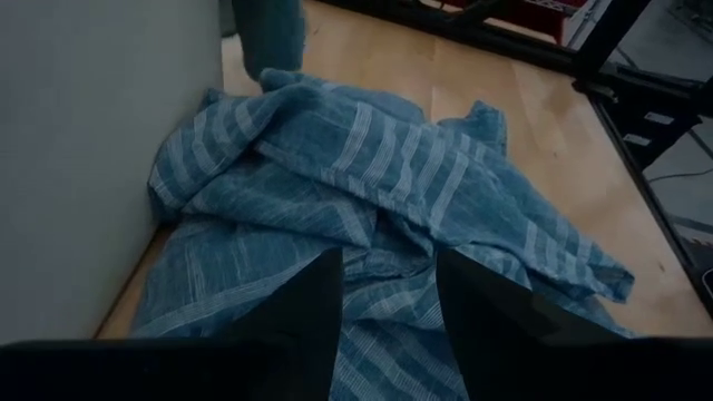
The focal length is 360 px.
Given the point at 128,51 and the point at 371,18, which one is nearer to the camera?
the point at 128,51

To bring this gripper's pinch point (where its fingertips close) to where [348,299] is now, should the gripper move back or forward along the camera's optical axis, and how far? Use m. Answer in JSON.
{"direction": "forward", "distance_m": 0.056}

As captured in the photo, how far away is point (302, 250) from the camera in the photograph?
0.539 ft

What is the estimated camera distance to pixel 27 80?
0.365 ft

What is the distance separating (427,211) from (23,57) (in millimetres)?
158

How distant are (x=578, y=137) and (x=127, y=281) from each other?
1.613 feet

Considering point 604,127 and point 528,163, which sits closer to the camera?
point 528,163

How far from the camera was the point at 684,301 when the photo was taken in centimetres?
29.3

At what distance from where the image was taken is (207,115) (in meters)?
0.208

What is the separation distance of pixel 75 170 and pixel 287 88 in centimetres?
9.4

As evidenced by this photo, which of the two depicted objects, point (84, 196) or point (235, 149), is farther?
point (235, 149)

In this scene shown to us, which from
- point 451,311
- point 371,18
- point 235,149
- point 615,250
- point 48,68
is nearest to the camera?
point 451,311

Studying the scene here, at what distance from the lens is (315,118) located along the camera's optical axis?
6.75 inches

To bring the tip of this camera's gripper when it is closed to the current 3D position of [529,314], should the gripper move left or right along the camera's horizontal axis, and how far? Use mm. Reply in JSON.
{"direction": "right", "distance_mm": 22}

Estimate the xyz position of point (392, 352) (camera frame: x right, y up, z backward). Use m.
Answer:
(0.016, -0.072, -0.174)

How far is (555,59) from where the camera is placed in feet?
1.915

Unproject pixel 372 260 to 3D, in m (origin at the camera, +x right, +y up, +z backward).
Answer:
(0.006, -0.027, -0.171)

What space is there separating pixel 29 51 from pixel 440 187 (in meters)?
0.166

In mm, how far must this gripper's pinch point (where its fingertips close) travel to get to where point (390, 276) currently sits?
64

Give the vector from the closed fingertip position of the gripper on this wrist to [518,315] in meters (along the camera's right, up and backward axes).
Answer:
(0.019, -0.002, 0.043)

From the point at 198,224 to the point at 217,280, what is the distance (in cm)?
4.4

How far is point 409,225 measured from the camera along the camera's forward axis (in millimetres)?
171

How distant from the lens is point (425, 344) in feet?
0.561

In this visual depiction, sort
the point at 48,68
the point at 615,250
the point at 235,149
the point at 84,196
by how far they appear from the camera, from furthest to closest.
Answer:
1. the point at 615,250
2. the point at 235,149
3. the point at 84,196
4. the point at 48,68

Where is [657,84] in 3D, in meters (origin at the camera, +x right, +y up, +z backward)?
(0.494, 0.199, -0.591)

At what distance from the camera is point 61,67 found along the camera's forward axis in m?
0.123

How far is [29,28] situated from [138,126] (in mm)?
70
